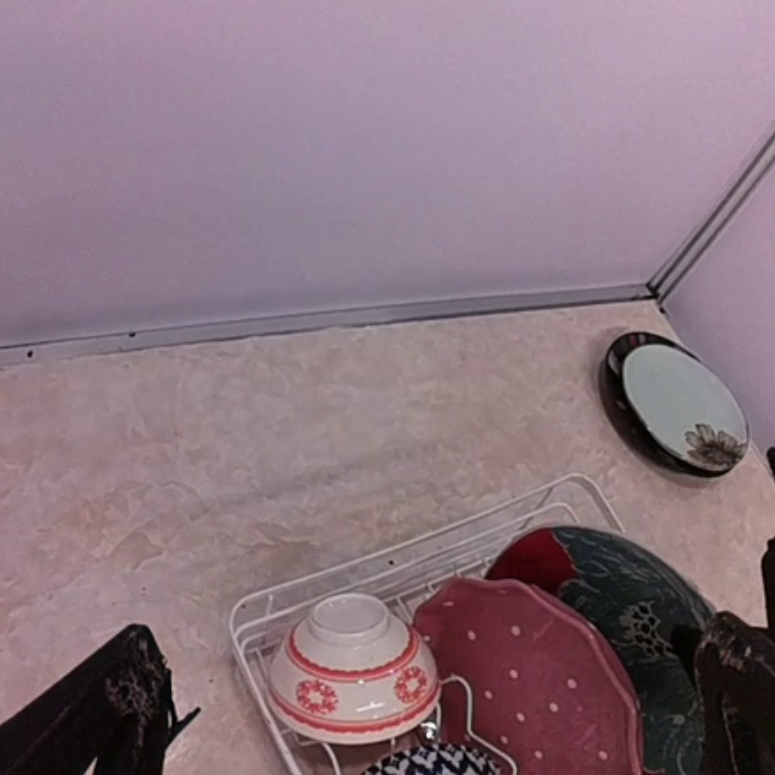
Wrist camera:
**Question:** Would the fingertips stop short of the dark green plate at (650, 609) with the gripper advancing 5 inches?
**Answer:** Yep

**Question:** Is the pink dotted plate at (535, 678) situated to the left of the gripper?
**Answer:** Nope

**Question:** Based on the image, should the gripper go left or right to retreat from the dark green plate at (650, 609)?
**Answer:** left

